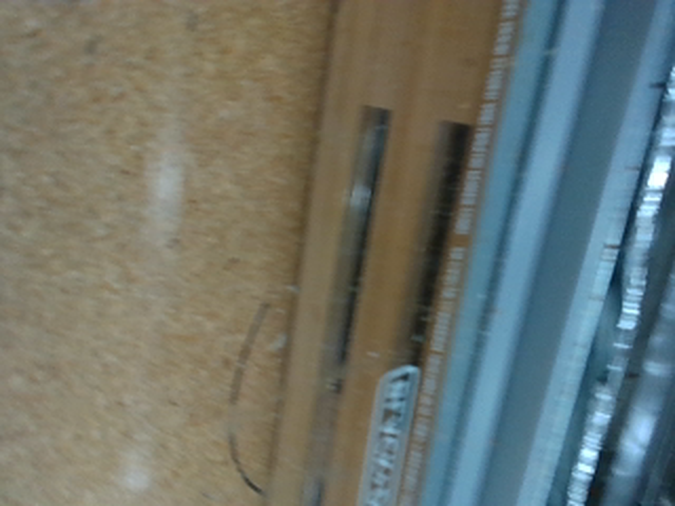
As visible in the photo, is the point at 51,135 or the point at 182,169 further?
the point at 182,169

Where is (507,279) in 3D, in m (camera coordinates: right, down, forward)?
(0.037, 0.007, 0.151)

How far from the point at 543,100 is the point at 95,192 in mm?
99

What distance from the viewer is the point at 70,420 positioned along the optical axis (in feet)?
0.51

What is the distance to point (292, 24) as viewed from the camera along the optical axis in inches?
6.56

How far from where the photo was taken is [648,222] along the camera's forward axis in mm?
149

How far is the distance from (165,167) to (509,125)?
0.08m

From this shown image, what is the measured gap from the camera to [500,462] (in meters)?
0.17

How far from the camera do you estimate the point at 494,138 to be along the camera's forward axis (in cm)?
14.6

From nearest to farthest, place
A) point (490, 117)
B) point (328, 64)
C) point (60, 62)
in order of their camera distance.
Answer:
point (60, 62) → point (490, 117) → point (328, 64)

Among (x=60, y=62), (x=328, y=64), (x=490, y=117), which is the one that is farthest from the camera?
(x=328, y=64)

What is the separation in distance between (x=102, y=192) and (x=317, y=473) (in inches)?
4.60

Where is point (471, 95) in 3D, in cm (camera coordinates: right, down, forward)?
(2.9, -3.7, 15.4)

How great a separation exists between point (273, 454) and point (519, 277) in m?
0.11

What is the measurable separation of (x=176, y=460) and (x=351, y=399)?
0.174 feet

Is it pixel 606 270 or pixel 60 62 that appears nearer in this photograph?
pixel 60 62

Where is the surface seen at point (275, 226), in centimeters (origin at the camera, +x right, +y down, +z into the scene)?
(-2.1, -0.7, 18.5)

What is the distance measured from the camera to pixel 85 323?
0.488 ft

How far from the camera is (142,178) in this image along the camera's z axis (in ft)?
0.48

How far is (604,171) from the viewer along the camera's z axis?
144 millimetres

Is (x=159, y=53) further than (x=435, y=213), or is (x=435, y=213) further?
(x=435, y=213)

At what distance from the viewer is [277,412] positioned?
214mm

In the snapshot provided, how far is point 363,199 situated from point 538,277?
0.172ft
